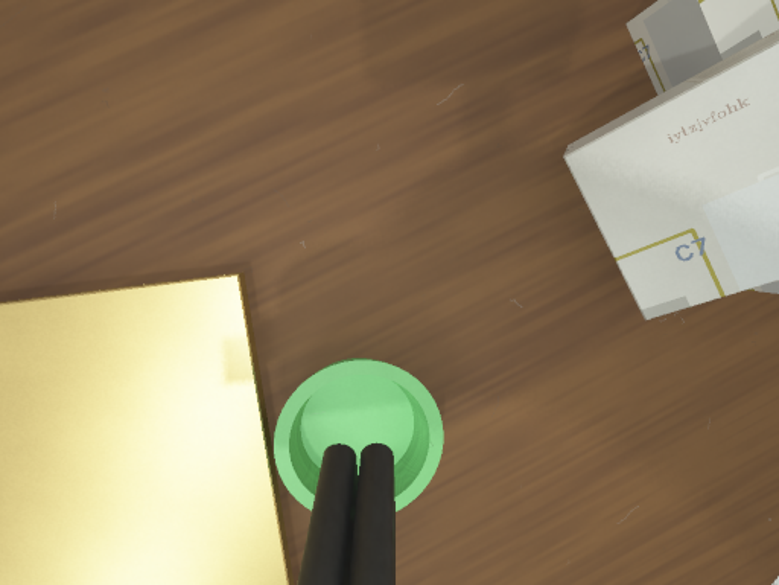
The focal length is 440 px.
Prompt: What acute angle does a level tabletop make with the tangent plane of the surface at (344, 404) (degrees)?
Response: 0

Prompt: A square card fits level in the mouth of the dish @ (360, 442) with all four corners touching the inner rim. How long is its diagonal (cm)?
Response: 4.3

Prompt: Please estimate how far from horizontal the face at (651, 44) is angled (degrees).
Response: 90

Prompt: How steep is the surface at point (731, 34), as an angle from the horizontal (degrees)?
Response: 0

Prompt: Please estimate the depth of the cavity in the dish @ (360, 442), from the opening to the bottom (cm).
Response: 1.2

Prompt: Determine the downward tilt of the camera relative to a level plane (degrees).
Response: 80

